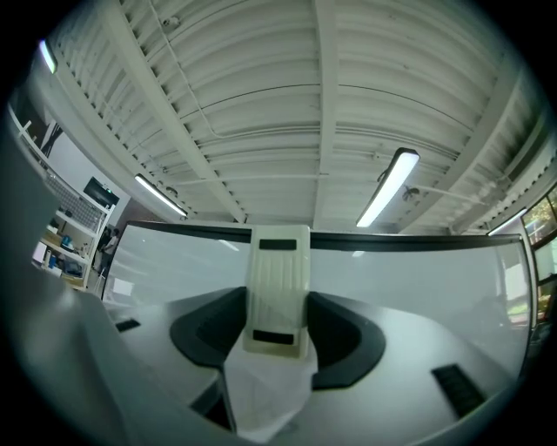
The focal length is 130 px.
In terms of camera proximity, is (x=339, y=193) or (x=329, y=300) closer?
(x=329, y=300)

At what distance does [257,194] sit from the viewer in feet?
7.071

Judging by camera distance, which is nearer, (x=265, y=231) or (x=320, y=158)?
(x=265, y=231)

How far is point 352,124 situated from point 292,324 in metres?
1.443

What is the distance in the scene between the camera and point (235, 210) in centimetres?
251.7

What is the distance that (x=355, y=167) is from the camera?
134.8 centimetres

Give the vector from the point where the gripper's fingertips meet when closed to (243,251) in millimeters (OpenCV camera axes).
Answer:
(-37, -12, 61)

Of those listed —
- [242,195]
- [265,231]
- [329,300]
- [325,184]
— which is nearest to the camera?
[329,300]

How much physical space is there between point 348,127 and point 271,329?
57.33 inches

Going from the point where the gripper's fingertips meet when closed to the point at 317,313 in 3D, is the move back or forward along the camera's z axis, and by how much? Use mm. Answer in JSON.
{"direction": "back", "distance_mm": 24}

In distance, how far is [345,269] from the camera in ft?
0.427

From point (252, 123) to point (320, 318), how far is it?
1482 millimetres

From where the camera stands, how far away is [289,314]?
0.094 m

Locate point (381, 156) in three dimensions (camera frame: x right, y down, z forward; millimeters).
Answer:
(1136, -692, 1121)

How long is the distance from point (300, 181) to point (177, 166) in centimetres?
197.9

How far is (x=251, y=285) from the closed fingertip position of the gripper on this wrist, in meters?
0.015

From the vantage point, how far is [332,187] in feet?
5.627

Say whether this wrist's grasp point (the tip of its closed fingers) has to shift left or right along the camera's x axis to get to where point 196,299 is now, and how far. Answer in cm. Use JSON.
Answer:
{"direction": "left", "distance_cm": 4.6}

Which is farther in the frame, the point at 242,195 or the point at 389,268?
the point at 242,195

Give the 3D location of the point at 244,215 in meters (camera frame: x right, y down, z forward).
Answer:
(-0.722, -0.099, 2.835)

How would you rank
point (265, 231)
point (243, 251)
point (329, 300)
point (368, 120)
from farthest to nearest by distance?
point (368, 120), point (243, 251), point (265, 231), point (329, 300)

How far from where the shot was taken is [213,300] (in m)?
0.074

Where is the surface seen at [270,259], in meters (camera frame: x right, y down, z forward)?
(-0.006, 0.032, 0.106)

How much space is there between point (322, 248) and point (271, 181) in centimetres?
178.9

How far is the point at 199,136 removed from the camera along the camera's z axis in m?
1.277

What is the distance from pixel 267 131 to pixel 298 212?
155.0 centimetres

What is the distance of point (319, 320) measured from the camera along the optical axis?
0.256 ft
